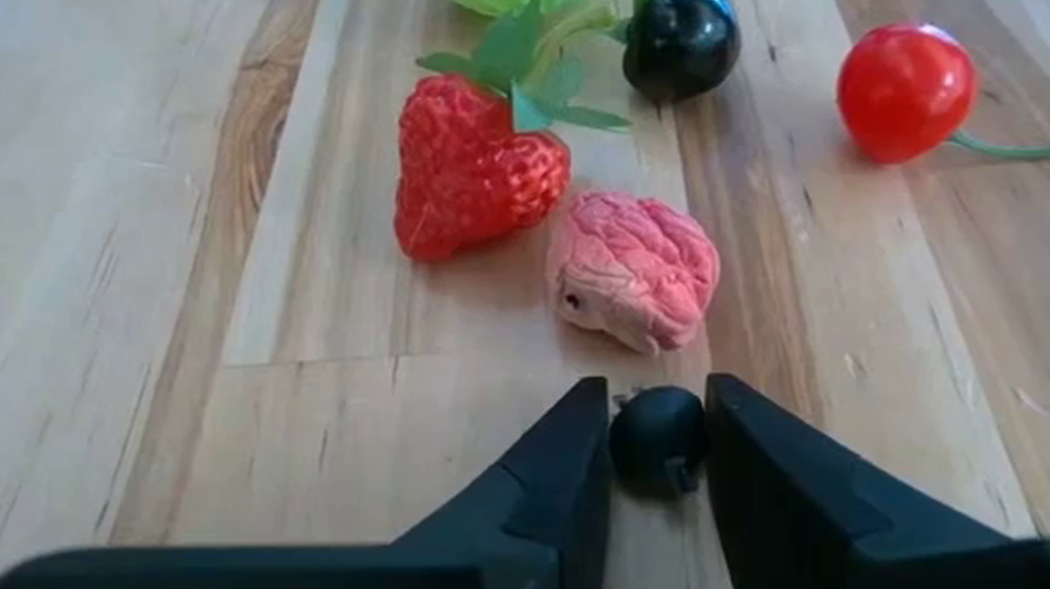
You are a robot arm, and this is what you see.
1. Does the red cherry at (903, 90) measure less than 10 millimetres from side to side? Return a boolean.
false
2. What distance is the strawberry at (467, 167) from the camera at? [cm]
11.2 centimetres
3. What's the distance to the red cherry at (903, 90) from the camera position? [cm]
12.4 centimetres
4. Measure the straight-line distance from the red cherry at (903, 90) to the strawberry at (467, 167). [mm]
80 millimetres
